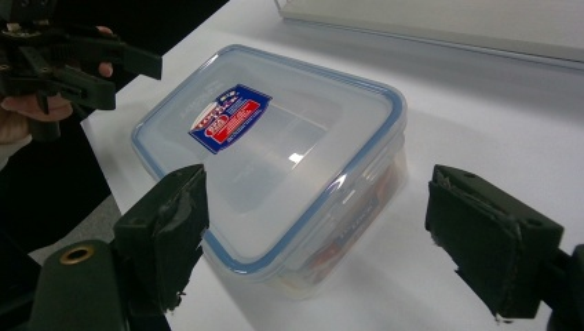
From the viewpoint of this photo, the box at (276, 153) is 15.8 cm away.
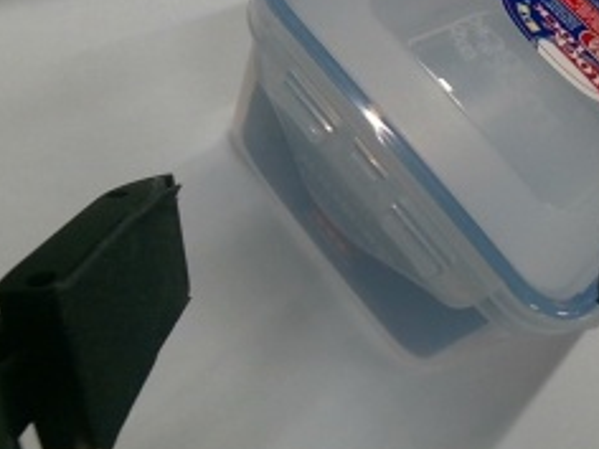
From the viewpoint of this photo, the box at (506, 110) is 14.1 cm away.
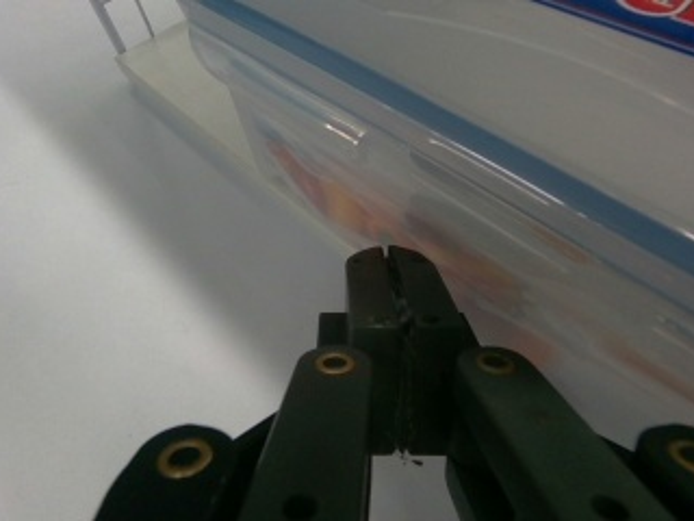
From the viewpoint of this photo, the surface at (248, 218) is 17.5 cm away.
